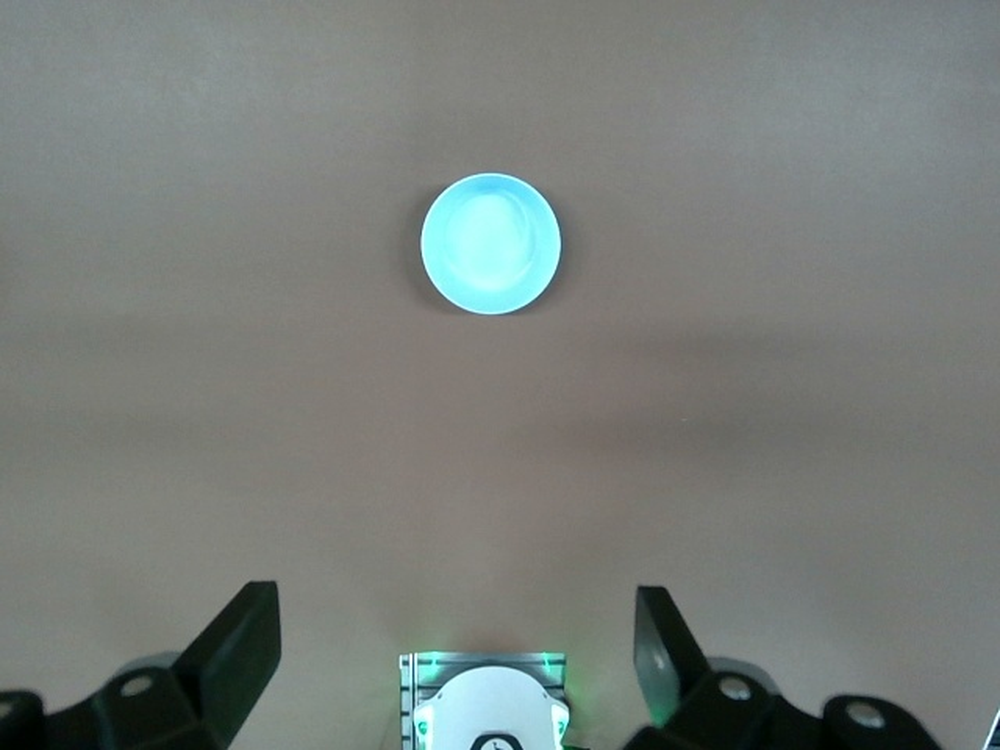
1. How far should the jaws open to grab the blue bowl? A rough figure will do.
0.12 m
